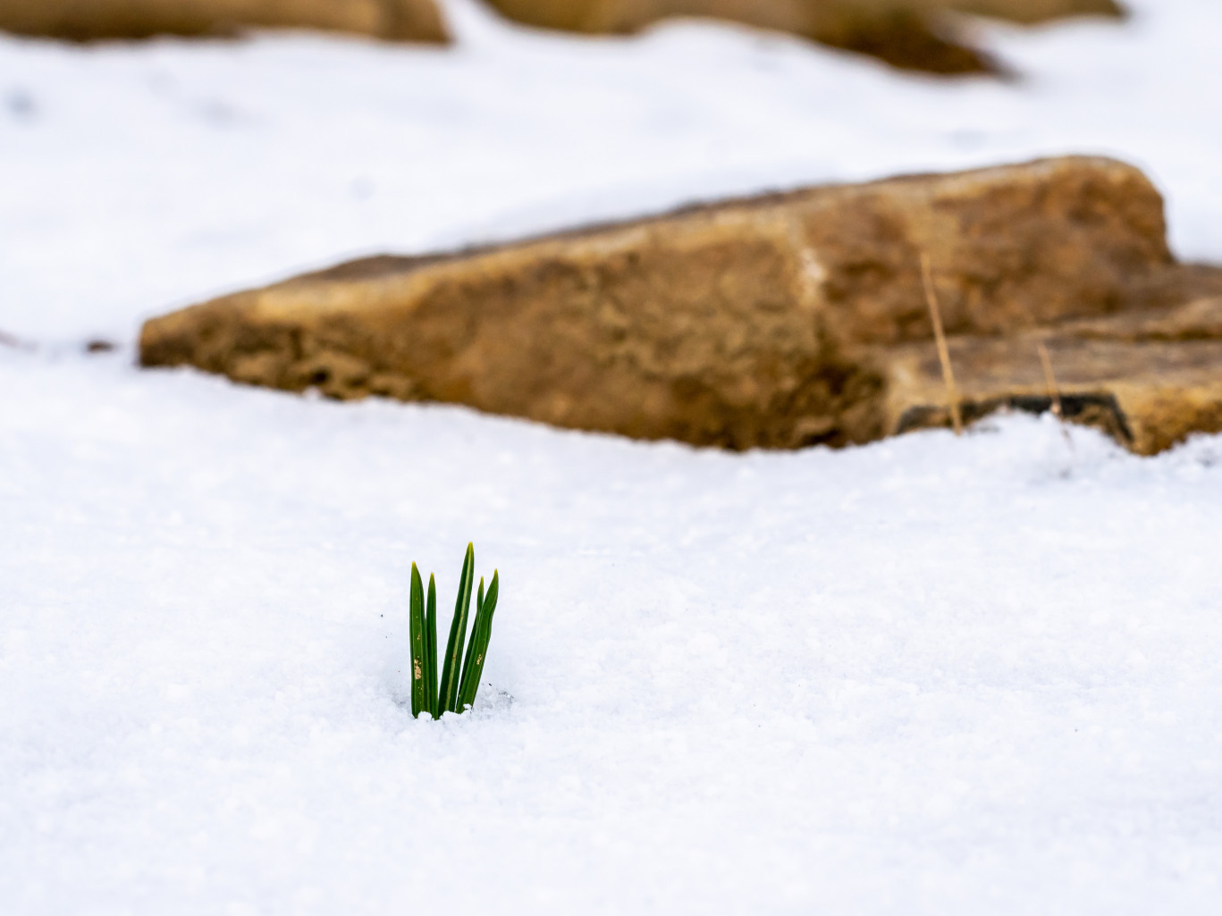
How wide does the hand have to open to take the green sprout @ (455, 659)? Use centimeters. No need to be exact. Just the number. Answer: 2
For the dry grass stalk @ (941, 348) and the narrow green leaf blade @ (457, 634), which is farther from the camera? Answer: dry grass stalk
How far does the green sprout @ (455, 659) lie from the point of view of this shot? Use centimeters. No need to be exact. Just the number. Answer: 46
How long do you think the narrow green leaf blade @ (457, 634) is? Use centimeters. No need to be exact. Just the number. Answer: 5
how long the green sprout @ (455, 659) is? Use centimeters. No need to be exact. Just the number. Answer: 5
